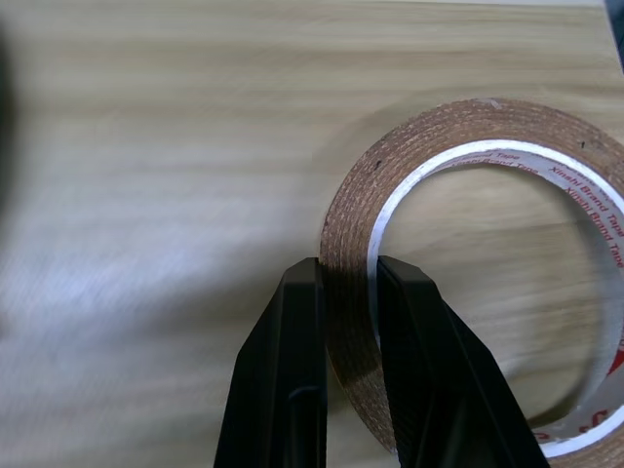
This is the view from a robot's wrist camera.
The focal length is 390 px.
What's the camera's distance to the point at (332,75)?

11.6 centimeters

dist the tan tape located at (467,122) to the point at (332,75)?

4.2 centimeters

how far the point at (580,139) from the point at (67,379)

14.9 centimeters

